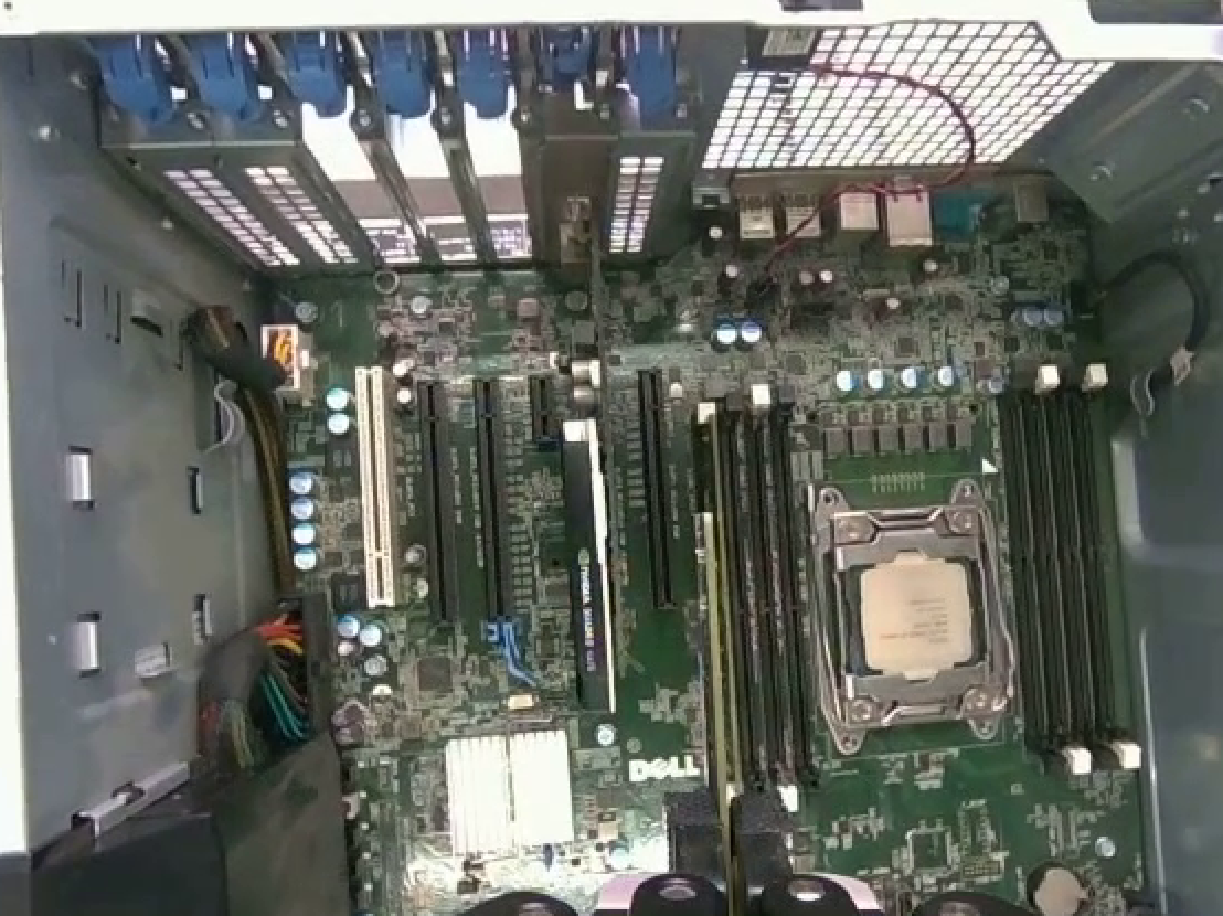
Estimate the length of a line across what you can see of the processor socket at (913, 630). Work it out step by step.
Actual size ≈ 8.3 cm
Endpoints: (904, 509), (920, 722)
Apparent size = √((920 - 904)² + (722 - 509)²) = 214 px
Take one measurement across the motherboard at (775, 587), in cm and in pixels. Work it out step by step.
Actual size ≈ 30.1 cm
Endpoints: (334, 613), (1110, 568)
Apparent size = √((1110 - 334)² + (613 - 568)²) = 777 px
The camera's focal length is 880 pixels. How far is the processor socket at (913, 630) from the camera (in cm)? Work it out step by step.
Depth = focal length × actual size / apparent size = 880 × 8.3 / 214 = 34.1 cm
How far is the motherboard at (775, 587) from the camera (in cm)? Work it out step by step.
Depth = focal length × actual size / apparent size = 880 × 30.1 / 777 = 34.1 cm
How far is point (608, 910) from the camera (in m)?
0.115
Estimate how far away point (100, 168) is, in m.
0.214
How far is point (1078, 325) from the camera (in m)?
0.357
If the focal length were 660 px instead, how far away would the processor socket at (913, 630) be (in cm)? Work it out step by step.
Depth = focal length × actual size / apparent size = 660 × 8.3 / 214 = 25.6 cm
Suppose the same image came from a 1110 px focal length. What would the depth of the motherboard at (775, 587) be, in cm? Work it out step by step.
Depth = focal length × actual size / apparent size = 1110 × 30.1 / 777 = 43.0 cm
